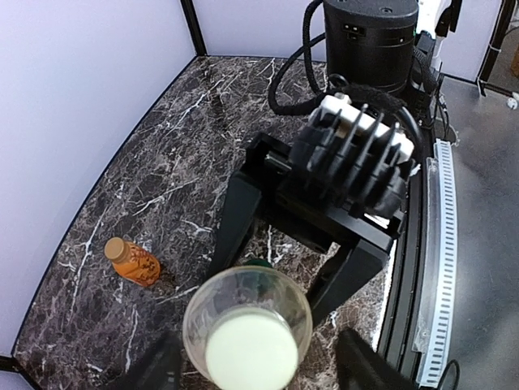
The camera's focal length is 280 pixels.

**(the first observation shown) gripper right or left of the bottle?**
right

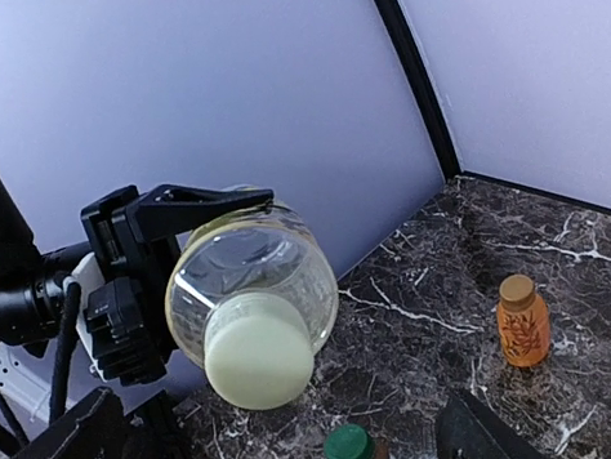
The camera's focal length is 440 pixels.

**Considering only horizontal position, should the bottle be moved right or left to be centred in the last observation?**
left

